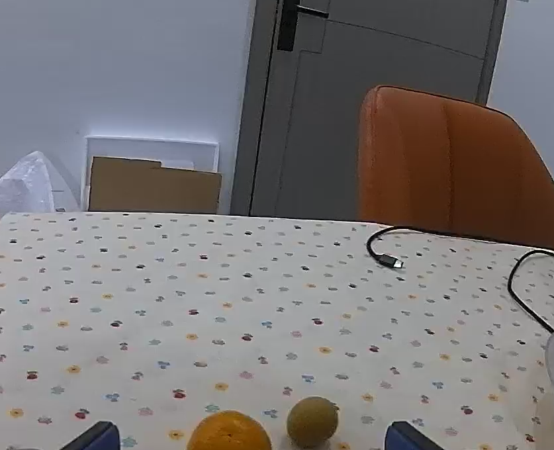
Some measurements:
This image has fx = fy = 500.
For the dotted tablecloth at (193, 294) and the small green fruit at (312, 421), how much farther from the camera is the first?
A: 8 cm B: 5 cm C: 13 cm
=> C
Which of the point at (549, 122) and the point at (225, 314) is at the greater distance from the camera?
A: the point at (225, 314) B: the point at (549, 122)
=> B
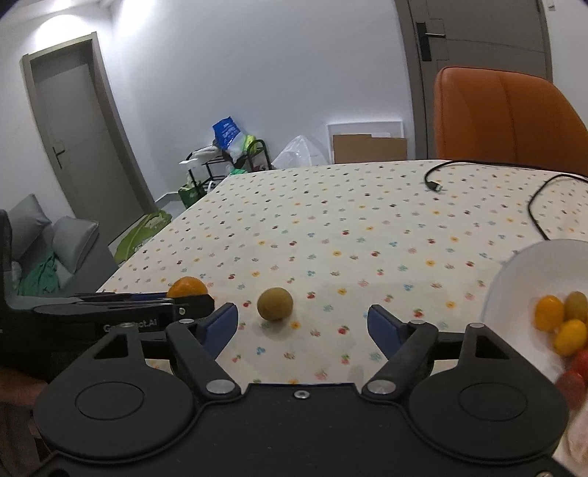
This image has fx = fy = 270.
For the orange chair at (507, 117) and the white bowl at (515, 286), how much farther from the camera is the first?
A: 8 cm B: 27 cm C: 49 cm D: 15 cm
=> B
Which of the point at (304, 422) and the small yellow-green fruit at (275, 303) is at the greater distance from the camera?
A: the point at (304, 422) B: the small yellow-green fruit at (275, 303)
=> B
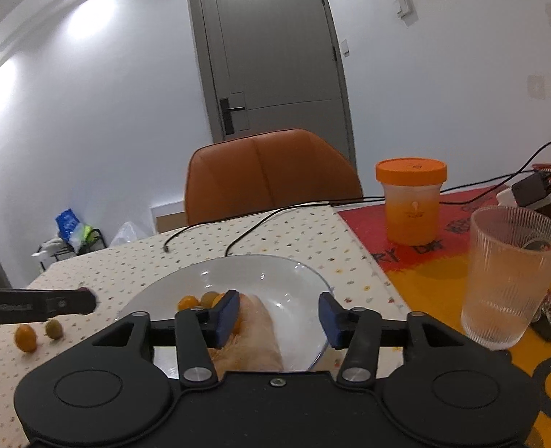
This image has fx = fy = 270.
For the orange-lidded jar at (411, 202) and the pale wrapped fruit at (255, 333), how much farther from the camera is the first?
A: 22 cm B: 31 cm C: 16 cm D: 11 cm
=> D
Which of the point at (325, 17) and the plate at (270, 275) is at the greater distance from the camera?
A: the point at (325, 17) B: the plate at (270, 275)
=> A
